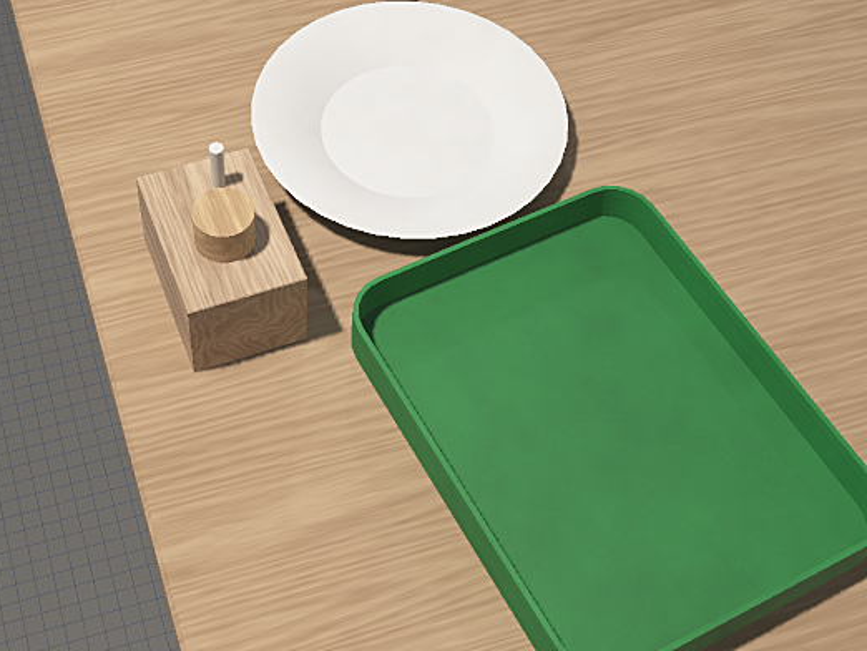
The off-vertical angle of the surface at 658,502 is 90°.
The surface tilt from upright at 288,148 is 72°.
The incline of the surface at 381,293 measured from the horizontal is 90°.
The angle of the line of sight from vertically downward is 34°.
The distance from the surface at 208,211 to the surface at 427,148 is 13.5 centimeters.
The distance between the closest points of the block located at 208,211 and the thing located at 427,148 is 1.2 centimeters.
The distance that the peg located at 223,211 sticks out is 1.7 centimeters.
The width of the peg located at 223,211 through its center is 2.4 centimeters.
